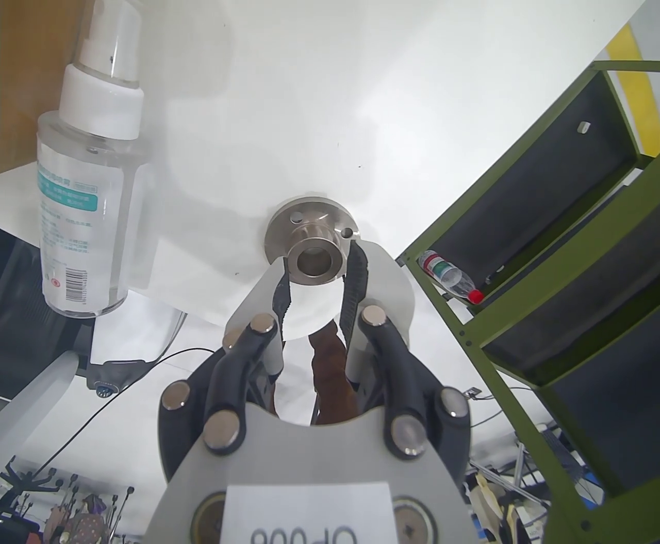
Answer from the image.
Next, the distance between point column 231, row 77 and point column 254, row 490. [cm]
About 14.0 centimeters apart.
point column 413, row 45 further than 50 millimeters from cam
yes
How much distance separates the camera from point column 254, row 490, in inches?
Approximately 1.9 inches.
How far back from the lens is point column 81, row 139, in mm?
Depth: 87 millimeters.
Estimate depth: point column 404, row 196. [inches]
That's 5.4 inches.
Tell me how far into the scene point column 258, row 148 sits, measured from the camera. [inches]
Its depth is about 4.7 inches.
